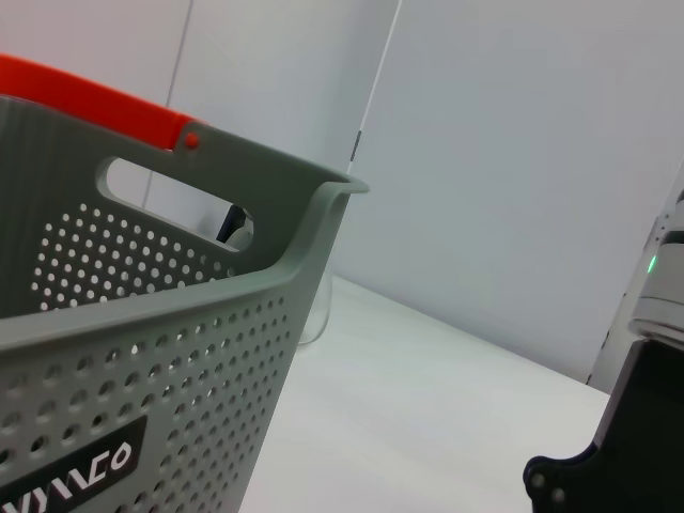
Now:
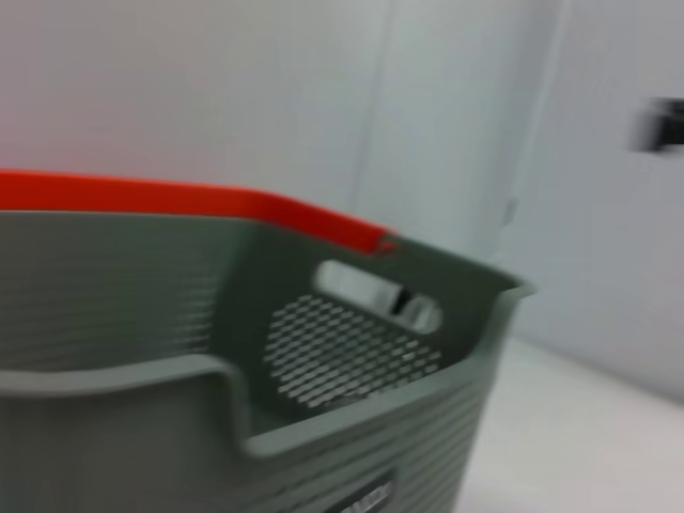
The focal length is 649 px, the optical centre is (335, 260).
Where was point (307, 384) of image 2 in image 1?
hidden
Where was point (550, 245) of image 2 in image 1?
[396, 183]
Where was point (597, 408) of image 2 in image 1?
[435, 351]
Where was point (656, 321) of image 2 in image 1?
[495, 263]
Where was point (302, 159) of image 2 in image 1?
[95, 37]
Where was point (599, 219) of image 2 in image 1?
[445, 156]
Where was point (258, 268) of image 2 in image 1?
[19, 167]
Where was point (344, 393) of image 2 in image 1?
hidden
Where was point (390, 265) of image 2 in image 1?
[194, 164]
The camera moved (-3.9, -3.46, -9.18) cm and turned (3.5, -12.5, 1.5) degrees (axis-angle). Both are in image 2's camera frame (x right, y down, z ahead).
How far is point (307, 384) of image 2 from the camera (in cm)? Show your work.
Match in image 1: hidden, so can't triangulate
Depth by eye ≈ 51.8 cm
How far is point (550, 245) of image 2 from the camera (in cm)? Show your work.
Match in image 1: (396, 183)
Lens distortion: small
With the camera's turn undone = (396, 183) rotated by (-3.5, 12.5, -1.5) degrees = (542, 217)
Parallax in y = 217 − 245 = -28 px
Pixels from centre = 217 − 260 = -43 px
Depth = (focal length × move down − pixels from centre × move ahead) / parallax = (649 × (-3.46) − (-43) × (-9.18)) / (-28) = (-2245.54 − 394.74) / (-28) = -2640.28 / (-28) = 94.3 cm
